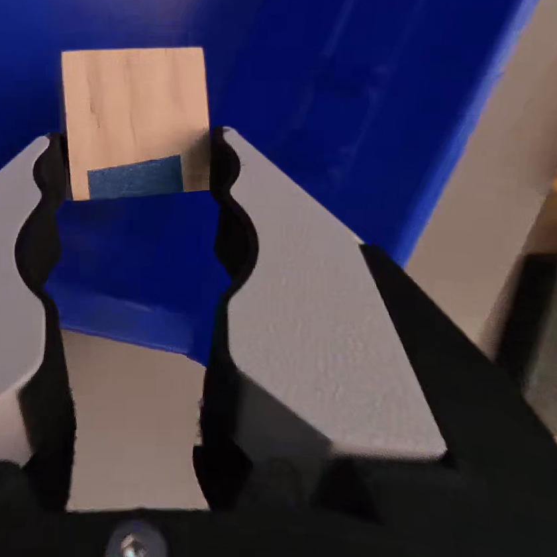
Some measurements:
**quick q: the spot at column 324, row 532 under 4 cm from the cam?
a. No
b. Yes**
a. No

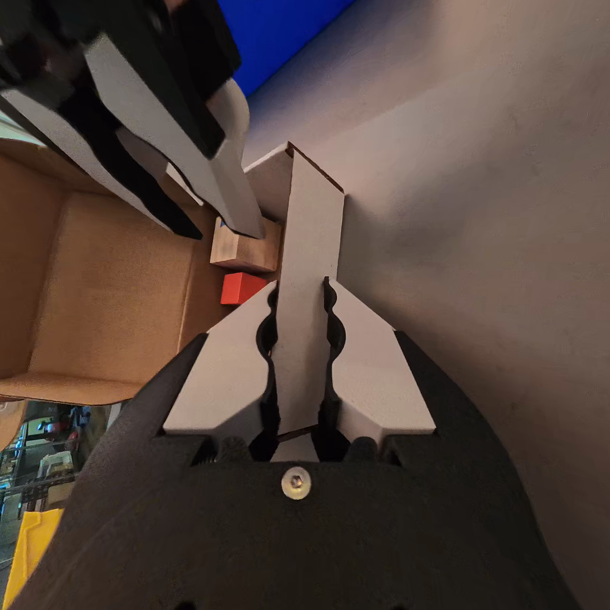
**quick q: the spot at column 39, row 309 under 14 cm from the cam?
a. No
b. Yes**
a. No

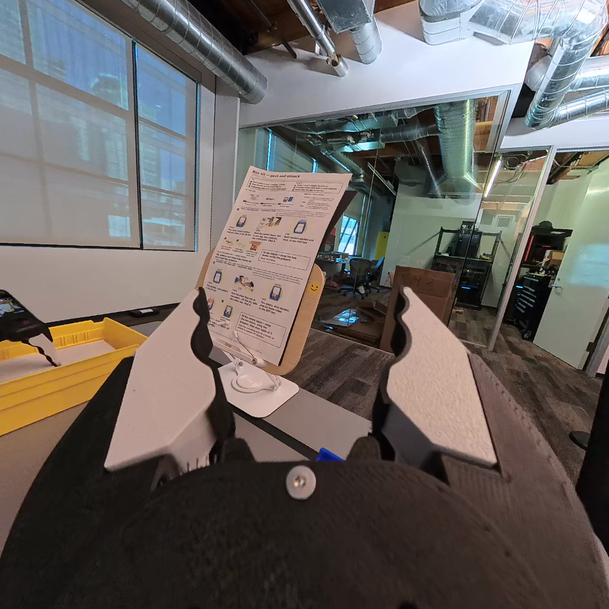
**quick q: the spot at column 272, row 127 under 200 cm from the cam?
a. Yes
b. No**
b. No

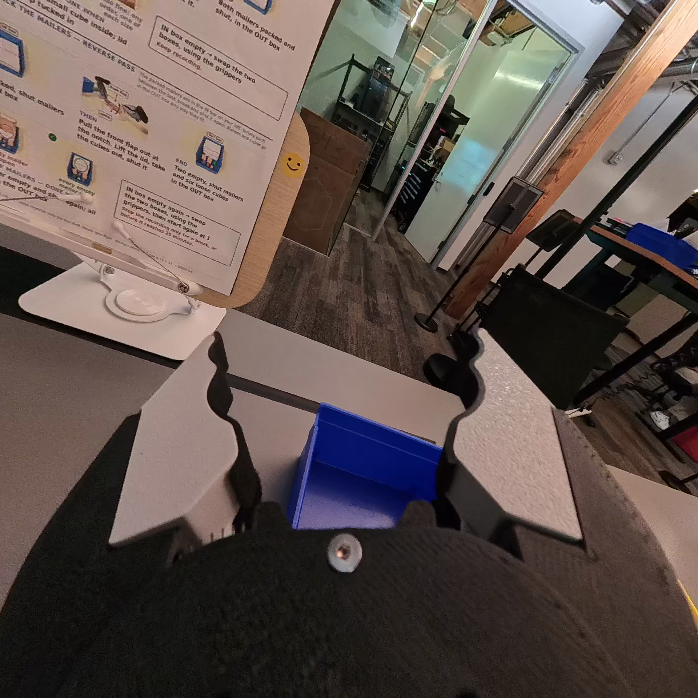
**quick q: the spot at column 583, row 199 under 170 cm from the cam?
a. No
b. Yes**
a. No

